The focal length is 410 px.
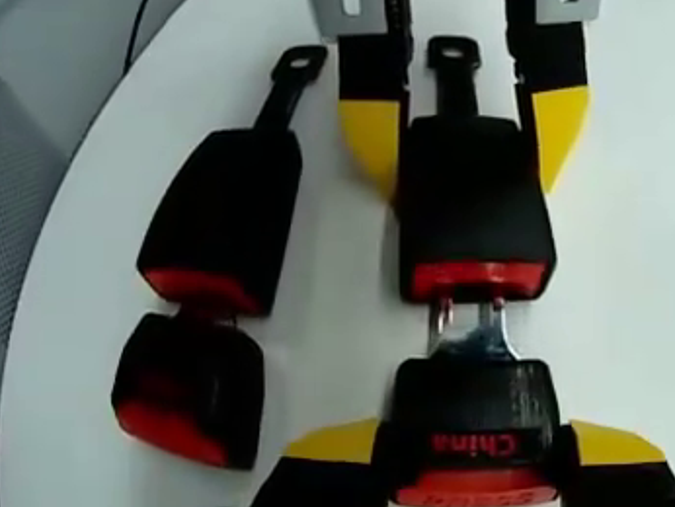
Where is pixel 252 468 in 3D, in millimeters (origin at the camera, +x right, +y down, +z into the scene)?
(-35, 76, 133)

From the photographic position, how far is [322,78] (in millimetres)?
216

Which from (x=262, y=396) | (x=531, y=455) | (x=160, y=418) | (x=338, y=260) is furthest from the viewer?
(x=338, y=260)

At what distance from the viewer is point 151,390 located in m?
0.123

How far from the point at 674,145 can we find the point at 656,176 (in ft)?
0.098

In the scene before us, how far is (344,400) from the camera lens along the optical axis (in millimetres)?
142

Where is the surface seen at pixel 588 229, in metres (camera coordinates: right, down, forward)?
(0.104, -0.009, 0.150)

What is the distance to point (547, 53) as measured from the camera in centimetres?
11.1

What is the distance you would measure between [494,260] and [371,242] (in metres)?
0.057

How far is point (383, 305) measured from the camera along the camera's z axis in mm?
154

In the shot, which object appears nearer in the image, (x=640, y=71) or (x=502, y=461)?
(x=502, y=461)

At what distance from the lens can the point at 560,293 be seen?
14.1 centimetres

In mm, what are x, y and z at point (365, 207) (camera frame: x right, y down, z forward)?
(12, -19, 174)

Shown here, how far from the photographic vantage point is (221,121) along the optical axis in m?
0.216

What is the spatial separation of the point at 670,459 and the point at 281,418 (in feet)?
0.478

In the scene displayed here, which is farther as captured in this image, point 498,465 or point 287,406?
point 287,406

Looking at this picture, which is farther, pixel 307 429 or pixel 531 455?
pixel 307 429

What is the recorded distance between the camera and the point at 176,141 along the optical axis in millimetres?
217

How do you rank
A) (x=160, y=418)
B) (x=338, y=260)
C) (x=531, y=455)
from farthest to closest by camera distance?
(x=338, y=260), (x=160, y=418), (x=531, y=455)

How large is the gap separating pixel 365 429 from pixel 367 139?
0.097m

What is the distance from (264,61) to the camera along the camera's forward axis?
23.5 cm

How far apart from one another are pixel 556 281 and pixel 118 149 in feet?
0.818

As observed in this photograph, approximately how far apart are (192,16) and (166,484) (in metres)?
0.316
